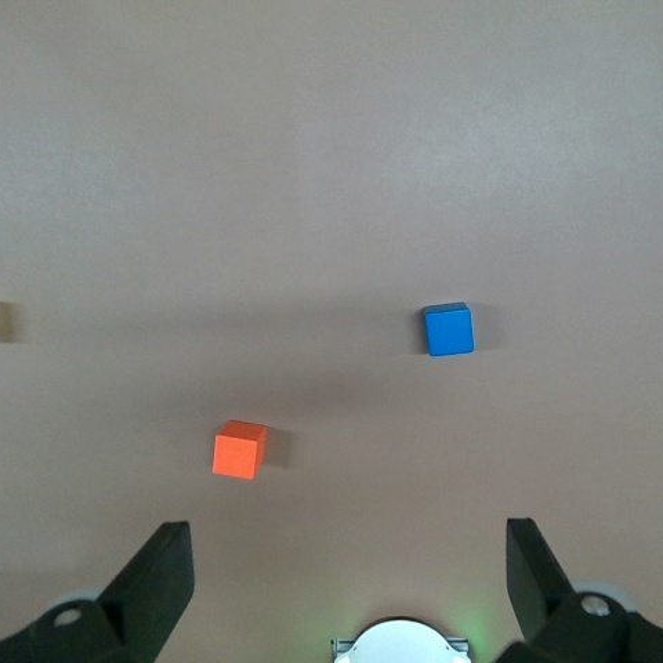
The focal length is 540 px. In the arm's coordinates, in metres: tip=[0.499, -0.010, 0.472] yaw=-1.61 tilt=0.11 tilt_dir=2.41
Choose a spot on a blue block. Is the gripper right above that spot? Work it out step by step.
Blue block: at (448, 328)
Spot straight below the gripper: (400, 302)
Gap right in the image ≈ 0.053 m
Gap up in the image ≈ -0.021 m
Image right, in the arm's axes = (cos(yaw), sin(yaw)) = (cos(-1.61), sin(-1.61)) = (-0.039, -0.999)
Image up, in the arm's axes = (-sin(yaw), cos(yaw)) = (0.999, -0.039)
Move = gap right × image right + gap up × image up = 0.053 × (-0.039, -0.999) + (-0.021) × (0.999, -0.039) = (-0.023, -0.052) m
New position = tip + move = (0.499, -0.010) + (-0.023, -0.052) = (0.476, -0.062) m
Distance to move = √((-0.023)² + (-0.052)²) = 0.057 m
Lined up (within 0.02 m)? 0.057 ≥ 0.02, so no
